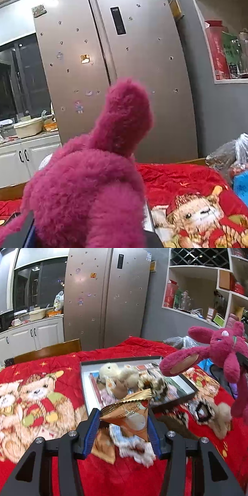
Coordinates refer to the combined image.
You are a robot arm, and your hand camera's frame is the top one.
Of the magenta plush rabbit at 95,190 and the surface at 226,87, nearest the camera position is the magenta plush rabbit at 95,190.
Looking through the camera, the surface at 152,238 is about 3.5 inches away.
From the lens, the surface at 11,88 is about 83.7 inches away.
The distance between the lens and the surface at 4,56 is 81.4 inches.
